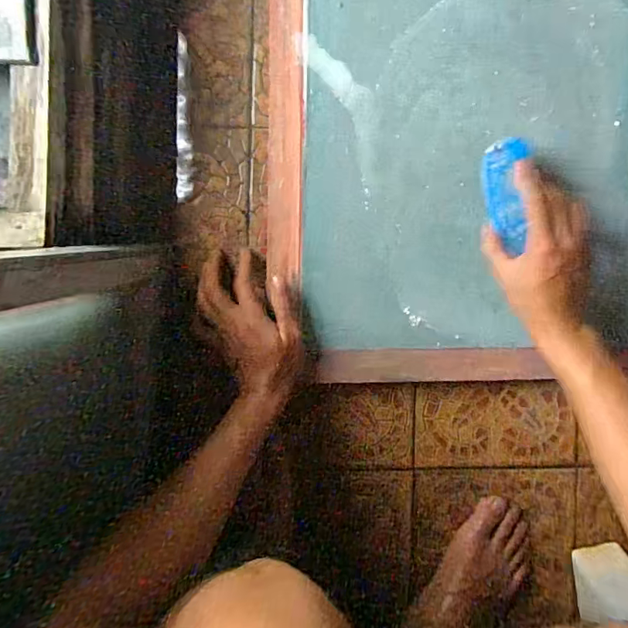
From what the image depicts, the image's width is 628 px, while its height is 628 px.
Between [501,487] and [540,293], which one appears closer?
[540,293]

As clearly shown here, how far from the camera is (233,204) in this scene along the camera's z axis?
1.802ft

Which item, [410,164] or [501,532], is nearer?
[410,164]

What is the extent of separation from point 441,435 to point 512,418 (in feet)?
0.280

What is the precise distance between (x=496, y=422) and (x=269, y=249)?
0.332m

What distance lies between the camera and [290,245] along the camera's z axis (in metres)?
0.525

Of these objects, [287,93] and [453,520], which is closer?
[287,93]

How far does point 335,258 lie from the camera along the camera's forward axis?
0.522 m

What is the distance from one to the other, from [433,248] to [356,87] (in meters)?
0.199

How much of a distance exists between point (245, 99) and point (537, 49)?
33.7cm

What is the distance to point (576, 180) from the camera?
0.481 m

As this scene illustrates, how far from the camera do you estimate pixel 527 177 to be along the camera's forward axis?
1.365 feet

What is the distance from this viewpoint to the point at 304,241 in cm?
52.3

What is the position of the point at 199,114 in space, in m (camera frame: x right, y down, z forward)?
(-0.126, -0.226, 0.527)

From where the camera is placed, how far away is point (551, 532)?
0.579 m

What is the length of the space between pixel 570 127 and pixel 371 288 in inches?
11.43

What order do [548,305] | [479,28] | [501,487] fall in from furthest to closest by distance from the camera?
[501,487] → [479,28] → [548,305]

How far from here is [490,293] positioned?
0.510m

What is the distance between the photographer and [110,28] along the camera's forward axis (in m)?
0.467

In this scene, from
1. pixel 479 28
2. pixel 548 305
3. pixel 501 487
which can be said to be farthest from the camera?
pixel 501 487

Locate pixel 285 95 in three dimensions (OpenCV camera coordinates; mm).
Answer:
(-31, -241, 500)

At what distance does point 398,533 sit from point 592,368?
1.022 ft

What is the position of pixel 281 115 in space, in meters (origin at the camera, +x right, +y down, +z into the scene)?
(-0.036, -0.219, 0.504)
